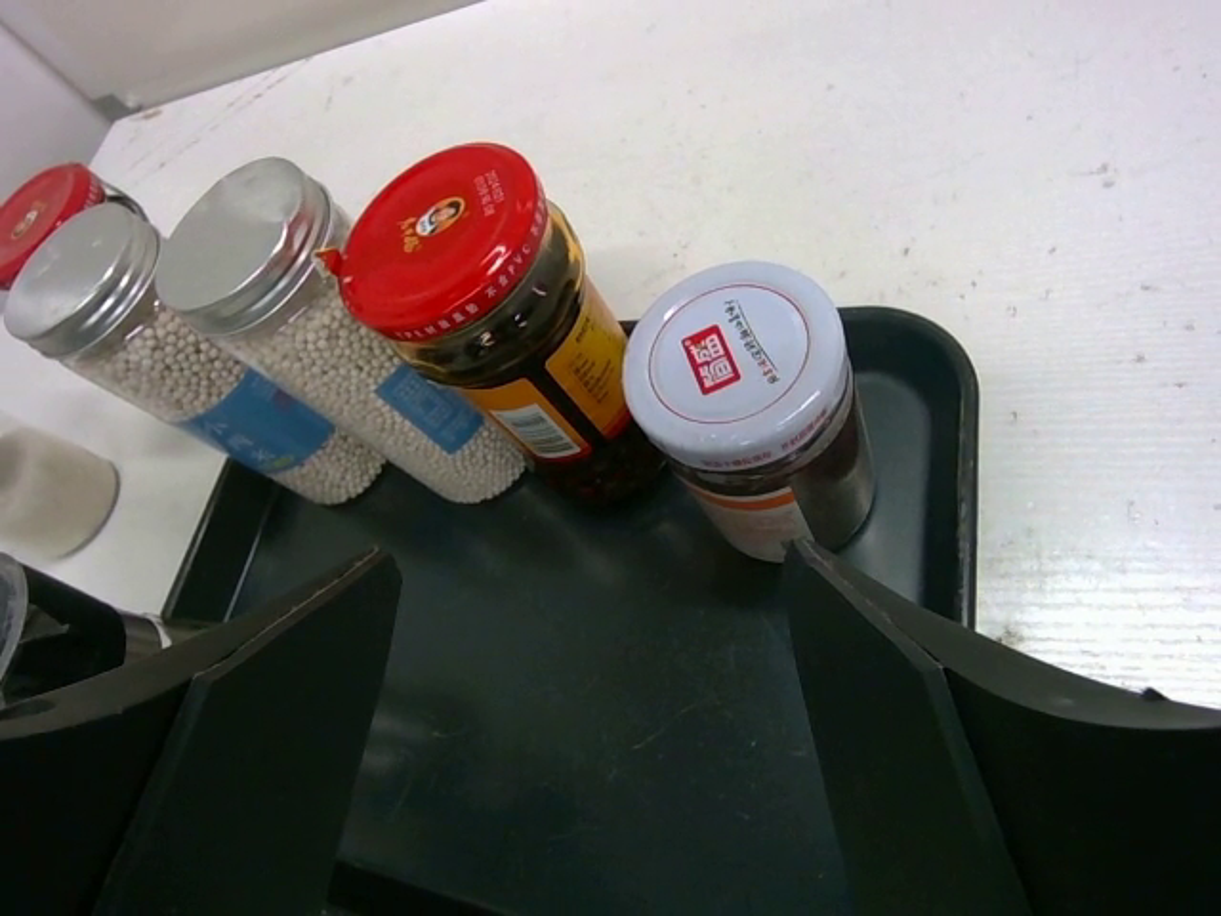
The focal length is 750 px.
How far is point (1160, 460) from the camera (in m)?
0.238
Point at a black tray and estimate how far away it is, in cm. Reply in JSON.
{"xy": [592, 745], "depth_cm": 26.8}
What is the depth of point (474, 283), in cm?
19.4
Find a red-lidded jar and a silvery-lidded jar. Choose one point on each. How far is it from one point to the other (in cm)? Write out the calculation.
Red-lidded jar: at (460, 266), depth: about 19.7 cm
Silvery-lidded jar: at (86, 310), depth: about 24.2 cm
Difference in the image plane: about 13.2 cm
Depth difference = 24.2 - 19.7 = 4.5 cm
Total distance = sqrt(difference in the image plane^2 + depth difference^2) = sqrt(13.2^2 + 4.5^2) = 13.9 cm
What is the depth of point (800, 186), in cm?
34.2
